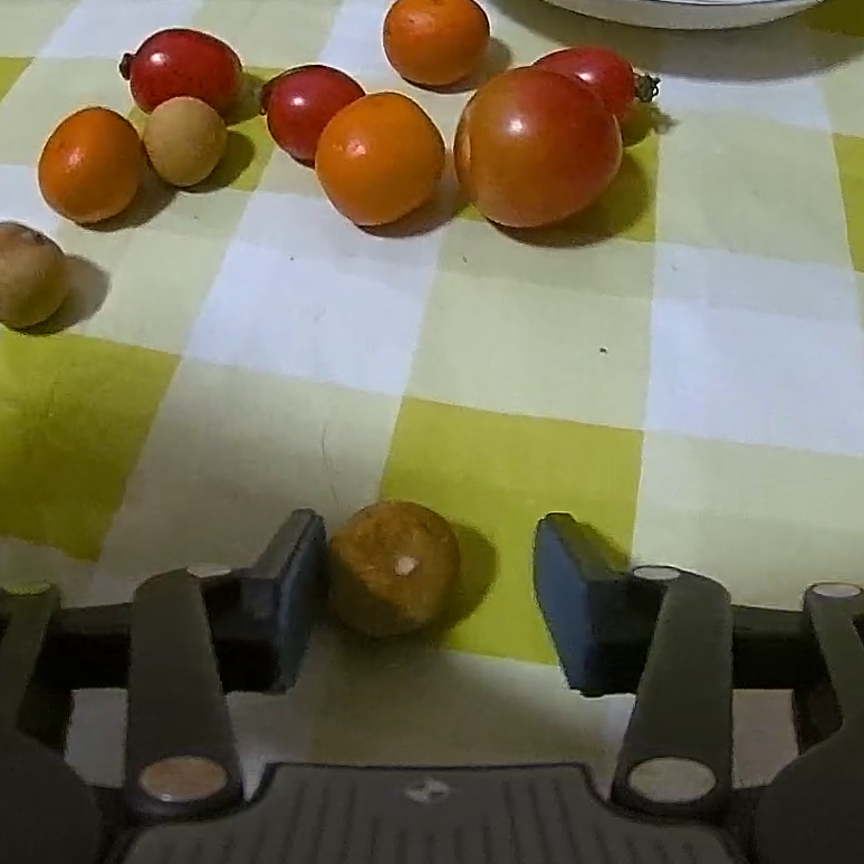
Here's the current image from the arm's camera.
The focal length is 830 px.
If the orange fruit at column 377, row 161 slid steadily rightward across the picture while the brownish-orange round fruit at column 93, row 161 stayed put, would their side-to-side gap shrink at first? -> No
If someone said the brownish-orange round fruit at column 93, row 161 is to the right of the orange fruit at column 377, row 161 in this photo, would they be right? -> No
